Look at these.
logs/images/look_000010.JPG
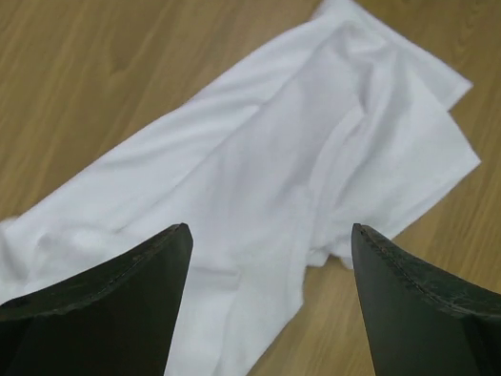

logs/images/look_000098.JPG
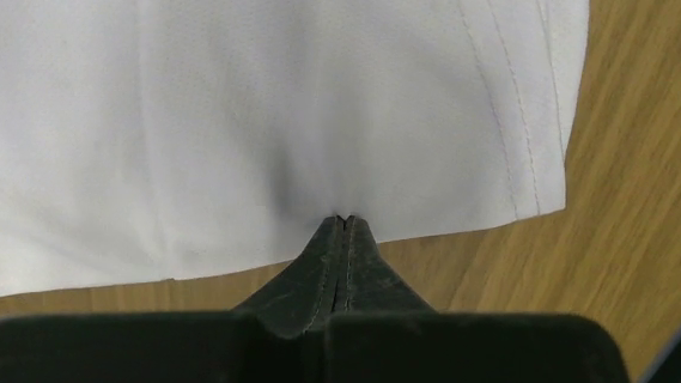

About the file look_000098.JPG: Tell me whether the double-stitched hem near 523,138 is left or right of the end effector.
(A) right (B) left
A
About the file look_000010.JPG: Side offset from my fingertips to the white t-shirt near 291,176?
right 1.2 cm
